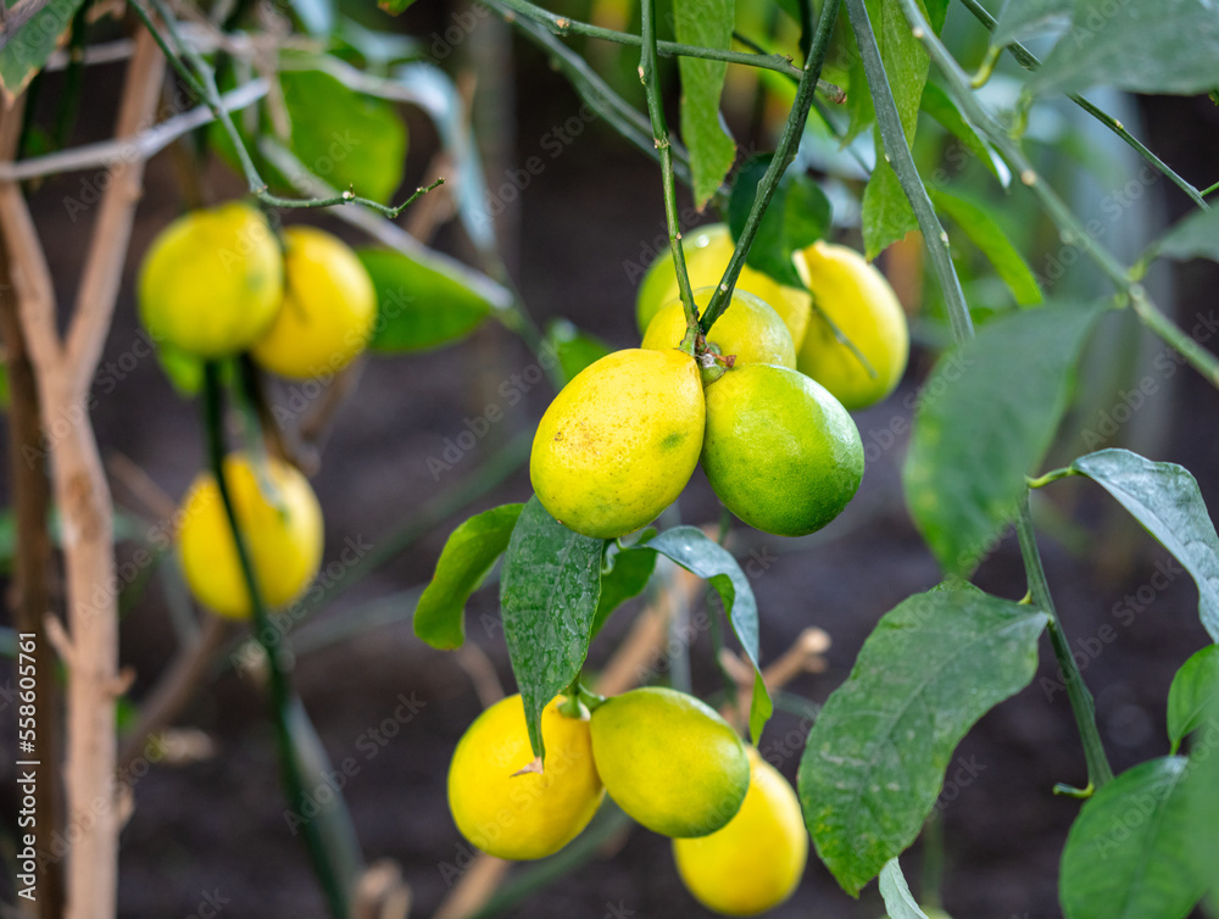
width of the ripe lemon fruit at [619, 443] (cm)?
5.4
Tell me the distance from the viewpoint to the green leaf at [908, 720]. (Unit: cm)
46.9
